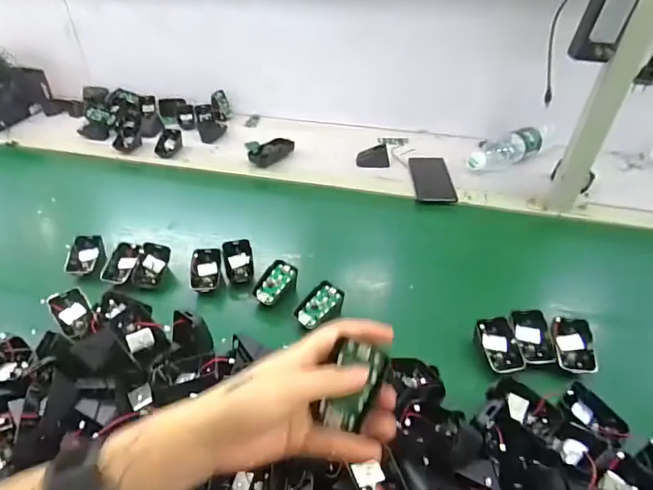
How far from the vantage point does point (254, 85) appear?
1092 millimetres

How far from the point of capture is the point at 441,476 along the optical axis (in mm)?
387

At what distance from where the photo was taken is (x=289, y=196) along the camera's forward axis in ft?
3.462

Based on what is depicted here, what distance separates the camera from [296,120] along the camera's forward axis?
1.103 meters

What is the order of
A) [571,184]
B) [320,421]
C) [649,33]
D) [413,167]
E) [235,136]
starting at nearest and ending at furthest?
1. [320,421]
2. [649,33]
3. [571,184]
4. [413,167]
5. [235,136]

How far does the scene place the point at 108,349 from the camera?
0.471 metres

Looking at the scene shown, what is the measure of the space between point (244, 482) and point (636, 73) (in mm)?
741

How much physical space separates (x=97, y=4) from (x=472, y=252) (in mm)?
1062

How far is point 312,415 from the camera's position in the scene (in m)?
0.311

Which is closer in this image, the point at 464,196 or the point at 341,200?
the point at 464,196

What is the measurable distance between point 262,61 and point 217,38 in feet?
0.410

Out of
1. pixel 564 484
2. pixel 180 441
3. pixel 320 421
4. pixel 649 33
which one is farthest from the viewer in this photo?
pixel 649 33

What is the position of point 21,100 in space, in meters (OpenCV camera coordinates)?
(-0.790, -0.371, 1.101)

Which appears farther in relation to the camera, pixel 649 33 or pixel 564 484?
pixel 649 33

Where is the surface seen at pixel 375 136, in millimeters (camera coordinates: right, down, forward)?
(116, -254, 1051)

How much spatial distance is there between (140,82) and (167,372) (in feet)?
3.197

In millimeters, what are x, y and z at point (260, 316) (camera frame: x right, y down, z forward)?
(-96, 105, 612)

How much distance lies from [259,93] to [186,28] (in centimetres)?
22.9

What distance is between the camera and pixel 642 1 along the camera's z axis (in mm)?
603

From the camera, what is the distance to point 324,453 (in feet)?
0.987

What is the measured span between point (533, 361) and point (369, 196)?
0.492 meters

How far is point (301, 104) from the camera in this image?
1.071 m

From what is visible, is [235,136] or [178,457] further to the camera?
[235,136]
